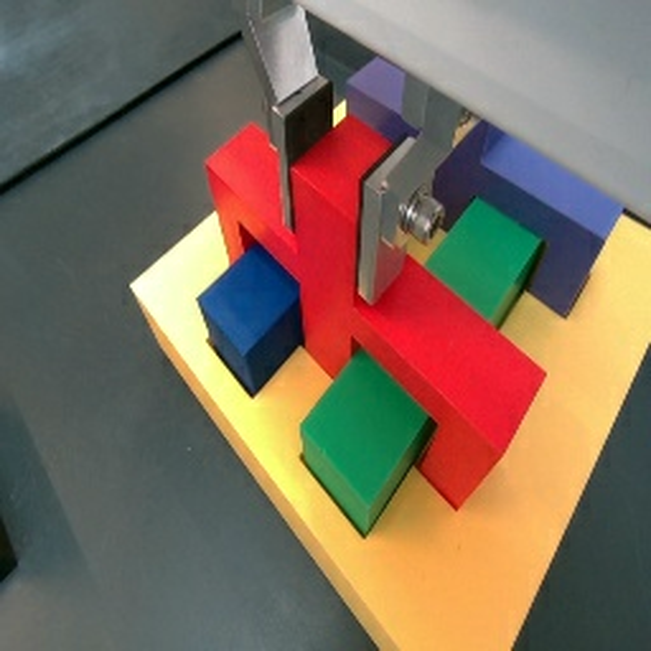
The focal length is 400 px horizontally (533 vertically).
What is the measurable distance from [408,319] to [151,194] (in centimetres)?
28.9

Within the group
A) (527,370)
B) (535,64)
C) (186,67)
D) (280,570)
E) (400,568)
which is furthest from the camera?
(186,67)

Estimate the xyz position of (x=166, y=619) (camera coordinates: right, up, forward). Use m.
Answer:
(-0.079, -0.115, 0.204)

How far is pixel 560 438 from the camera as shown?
18.0 cm

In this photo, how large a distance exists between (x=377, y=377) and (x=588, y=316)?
0.417 ft

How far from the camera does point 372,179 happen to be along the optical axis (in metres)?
0.114

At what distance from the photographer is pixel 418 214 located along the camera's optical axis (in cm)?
11.3

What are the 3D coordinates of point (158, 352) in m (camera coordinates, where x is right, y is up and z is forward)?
(-0.112, -0.014, 0.278)

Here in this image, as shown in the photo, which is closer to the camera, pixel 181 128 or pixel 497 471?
pixel 497 471

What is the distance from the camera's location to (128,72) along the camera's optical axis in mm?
413

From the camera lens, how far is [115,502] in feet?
0.763

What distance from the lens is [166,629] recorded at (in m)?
0.202

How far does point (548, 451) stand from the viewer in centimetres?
17.8

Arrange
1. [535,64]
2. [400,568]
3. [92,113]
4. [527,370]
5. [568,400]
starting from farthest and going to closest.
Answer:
1. [92,113]
2. [568,400]
3. [400,568]
4. [527,370]
5. [535,64]

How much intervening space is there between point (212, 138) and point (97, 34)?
15.0cm

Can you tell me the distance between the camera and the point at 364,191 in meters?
0.117

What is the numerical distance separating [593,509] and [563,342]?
7.5 cm

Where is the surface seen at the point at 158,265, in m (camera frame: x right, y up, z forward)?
(-0.097, 0.027, 0.241)

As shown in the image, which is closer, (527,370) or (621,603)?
(527,370)

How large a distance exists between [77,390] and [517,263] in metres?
0.277

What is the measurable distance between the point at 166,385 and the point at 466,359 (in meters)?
0.200

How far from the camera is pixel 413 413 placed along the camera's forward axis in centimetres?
15.9

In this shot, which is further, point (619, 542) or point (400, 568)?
point (619, 542)
